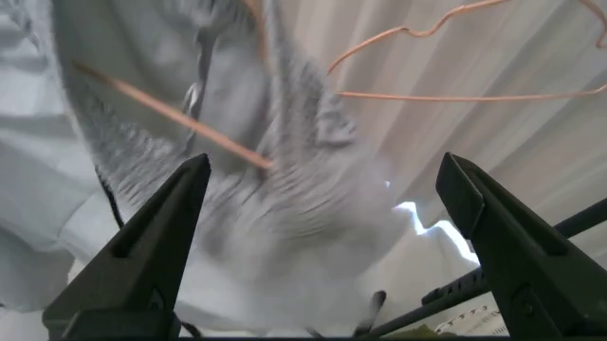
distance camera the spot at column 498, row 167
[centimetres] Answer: It's 99.9 centimetres away.
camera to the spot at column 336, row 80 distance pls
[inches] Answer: 47.6 inches, roughly.
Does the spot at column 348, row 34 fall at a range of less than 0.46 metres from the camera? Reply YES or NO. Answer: NO
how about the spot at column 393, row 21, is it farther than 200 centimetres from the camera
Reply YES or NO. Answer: NO
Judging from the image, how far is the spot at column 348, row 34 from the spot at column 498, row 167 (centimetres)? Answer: 68.9 centimetres
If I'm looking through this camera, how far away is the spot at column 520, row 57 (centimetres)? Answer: The spot at column 520, row 57 sits about 82.0 centimetres away.
